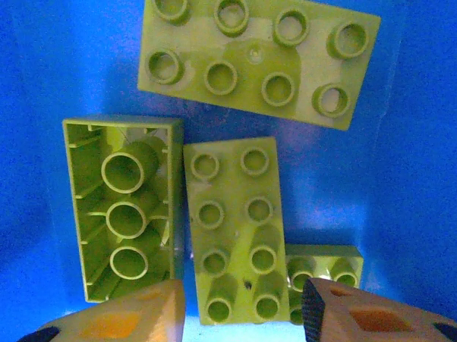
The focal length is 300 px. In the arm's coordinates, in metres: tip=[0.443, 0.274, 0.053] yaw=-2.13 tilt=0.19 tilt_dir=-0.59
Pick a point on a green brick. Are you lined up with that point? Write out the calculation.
Green brick: pixel (237, 228)
Going straight down, the gripper lands at: (243, 263)
Offset right in the picture ≈ -0.002 m
Offset up in the picture ≈ 0.014 m
Picture right, in the arm's axes = (cos(yaw), sin(yaw)) = (cos(-2.13), sin(-2.13)) = (-0.531, -0.848)
Picture up, in the arm's axes = (-sin(yaw), cos(yaw)) = (0.848, -0.531)
Move = offset right · picture right + offset up · picture up = -0.002 · (-0.531, -0.848) + 0.014 · (0.848, -0.531) = (0.013, -0.006) m
Target = tip + move = (0.443, 0.274) + (0.013, -0.006) = (0.456, 0.268) m
Distance to move = √(0.013² + (-0.006)²) = 0.014 m
Lined up (within 0.02 m)? 0.014 < 0.02, so yes
